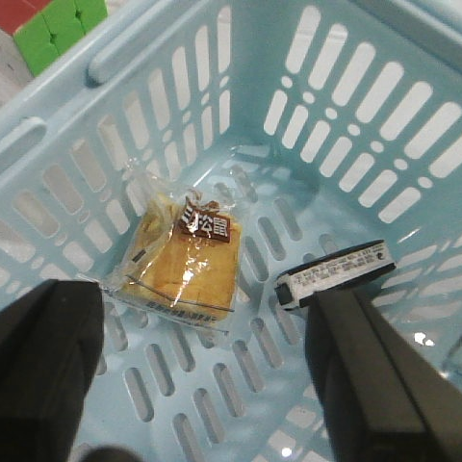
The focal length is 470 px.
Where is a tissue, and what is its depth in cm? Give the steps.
Position in the image: (336, 277)
Endpoints: (277, 295), (389, 251)
Size in pixels = sqrt((389 - 277)^2 + (295 - 251)^2) = 120 px
Physical size: about 8.2 cm
Depth = focal length * physical size / size in pixels = 470 * 8.2 / 120 = 32.1 cm
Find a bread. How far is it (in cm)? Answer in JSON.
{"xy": [184, 265], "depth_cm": 30.8}
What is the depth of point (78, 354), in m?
0.093
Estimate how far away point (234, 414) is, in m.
0.335
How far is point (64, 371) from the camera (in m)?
0.083
